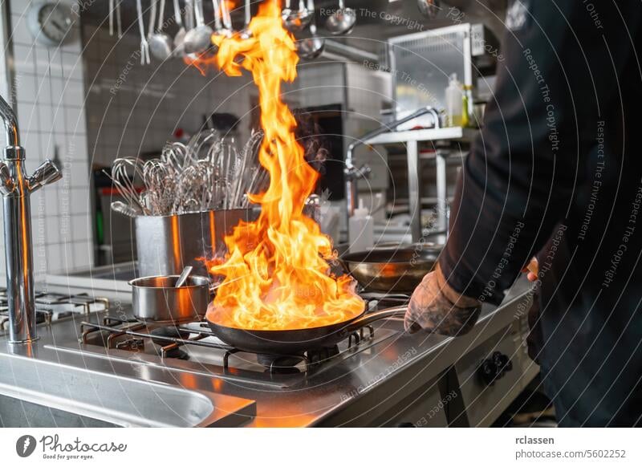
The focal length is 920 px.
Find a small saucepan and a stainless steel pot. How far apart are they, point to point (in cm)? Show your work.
Small saucepan: at (170, 298), depth ≈ 182.7 cm
Stainless steel pot: at (183, 240), depth ≈ 210.0 cm
Offset in the image plane ≈ 11.5 cm
Depth offset = 210.0 − 182.7 = 27.3 cm
Total distance = √(offset in the image plane² + depth offset²) = √(11.5² + 27.3²) = 29.6 cm
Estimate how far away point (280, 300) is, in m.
1.82
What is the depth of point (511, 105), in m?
1.40
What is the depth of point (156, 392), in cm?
157.7
